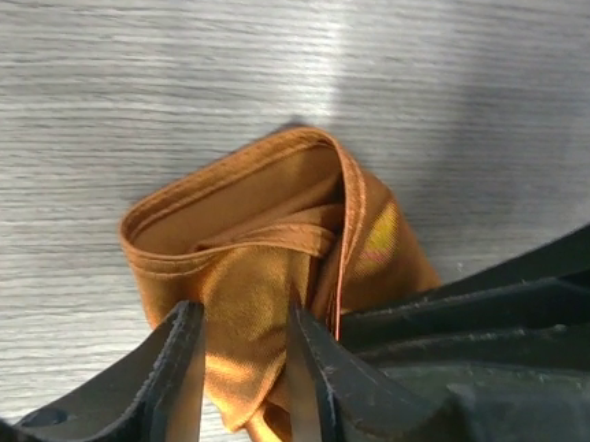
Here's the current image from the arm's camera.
Compute the depth of the point at column 13, row 119 in camera coordinates. In inches, please. A rough figure will do. Answer in a sentence.

In camera coordinates, the point at column 13, row 119 has a depth of 5 inches.

Is it the case that the point at column 483, row 44 is closer to the camera than the point at column 555, row 441?

Nope.

Now determine: the point at column 362, row 426 or the point at column 304, row 62, which is farther from the camera? Answer in a sentence.

Between the point at column 362, row 426 and the point at column 304, row 62, the greater distance from the camera belongs to the point at column 304, row 62.

What's the z-distance of the point at column 382, row 192 from the camera (inches)? A rough figure will do. Answer in a sentence.

From the viewpoint of this photo, the point at column 382, row 192 is 6 inches away.

Depth of the point at column 58, row 248 from the viewer (inches)? A rough figure will do. Answer in a sentence.

The point at column 58, row 248 sits 6 inches from the camera.

